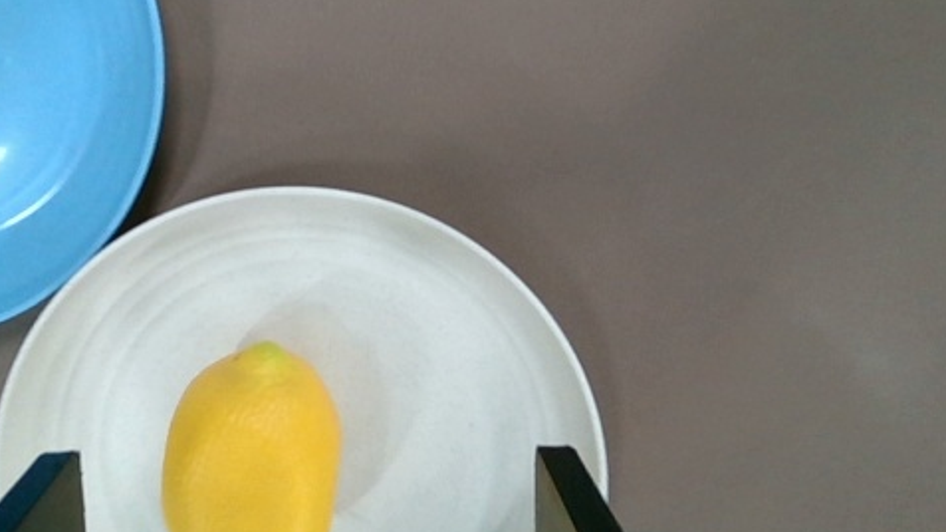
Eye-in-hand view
To move the lemon toward the frame edge it is already nearest, should the wrist yaw right or left? -> right
Laying a cloth over one half of the frame, right or left, which half leaves the lemon uncovered? -> right
